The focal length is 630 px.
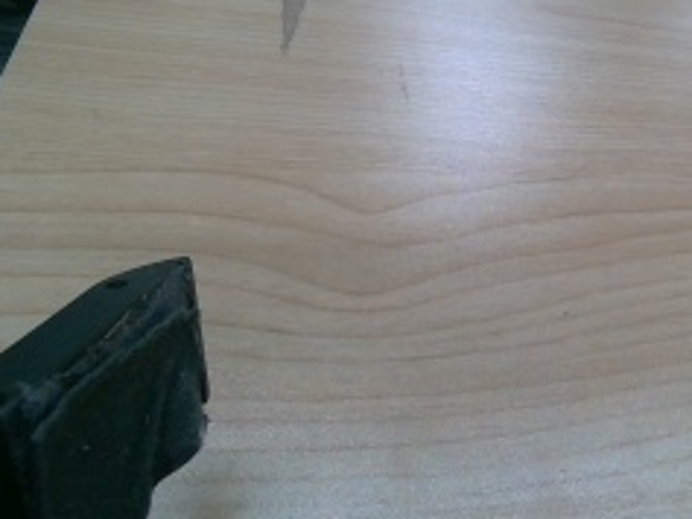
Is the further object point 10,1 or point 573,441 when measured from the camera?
point 10,1

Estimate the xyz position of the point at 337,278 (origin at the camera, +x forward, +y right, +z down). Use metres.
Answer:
(0.138, -0.001, 0.004)

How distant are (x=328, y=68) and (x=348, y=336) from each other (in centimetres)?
9.4

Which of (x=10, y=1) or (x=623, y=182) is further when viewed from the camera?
(x=10, y=1)

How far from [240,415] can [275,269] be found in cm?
3.4

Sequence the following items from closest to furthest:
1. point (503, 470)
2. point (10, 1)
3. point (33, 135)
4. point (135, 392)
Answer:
point (135, 392)
point (503, 470)
point (33, 135)
point (10, 1)

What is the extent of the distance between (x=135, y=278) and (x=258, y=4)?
0.498ft

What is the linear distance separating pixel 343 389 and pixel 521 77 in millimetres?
125

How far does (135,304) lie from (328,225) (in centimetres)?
7.6

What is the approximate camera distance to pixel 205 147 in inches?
6.41

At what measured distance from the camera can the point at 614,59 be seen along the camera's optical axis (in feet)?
0.684

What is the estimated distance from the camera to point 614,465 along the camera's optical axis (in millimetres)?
113

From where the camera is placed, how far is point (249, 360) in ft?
0.407

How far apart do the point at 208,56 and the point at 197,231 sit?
68 millimetres

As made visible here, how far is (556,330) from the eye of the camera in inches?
5.20

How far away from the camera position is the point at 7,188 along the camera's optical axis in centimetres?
14.9

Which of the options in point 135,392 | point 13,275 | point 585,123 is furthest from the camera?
point 585,123

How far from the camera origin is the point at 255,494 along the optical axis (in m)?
0.107

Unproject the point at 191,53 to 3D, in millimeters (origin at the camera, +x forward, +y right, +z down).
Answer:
(188, -43, -58)

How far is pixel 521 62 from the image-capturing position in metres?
0.202

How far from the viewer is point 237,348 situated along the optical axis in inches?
4.94

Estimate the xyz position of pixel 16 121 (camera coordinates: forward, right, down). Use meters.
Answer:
(0.163, -0.077, -0.033)
